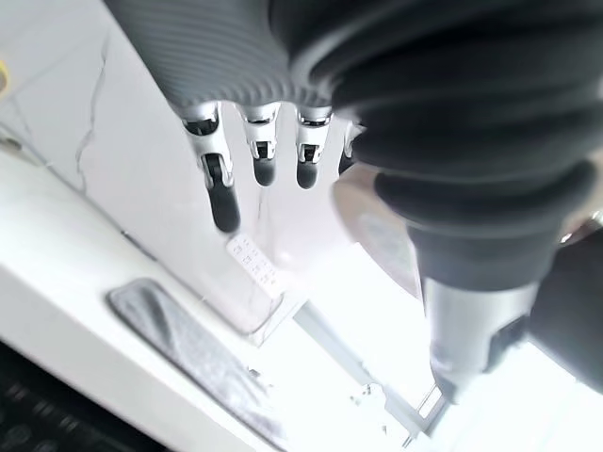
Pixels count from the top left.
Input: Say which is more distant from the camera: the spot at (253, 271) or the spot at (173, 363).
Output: The more distant is the spot at (253, 271).
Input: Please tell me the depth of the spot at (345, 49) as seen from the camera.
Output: Its depth is about 5.2 cm.
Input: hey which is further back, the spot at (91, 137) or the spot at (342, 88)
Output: Farther: the spot at (91, 137)
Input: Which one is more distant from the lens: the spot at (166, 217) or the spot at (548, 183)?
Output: The spot at (166, 217) is deeper.
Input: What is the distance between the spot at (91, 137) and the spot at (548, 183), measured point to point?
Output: Best guess: 84.5 cm.
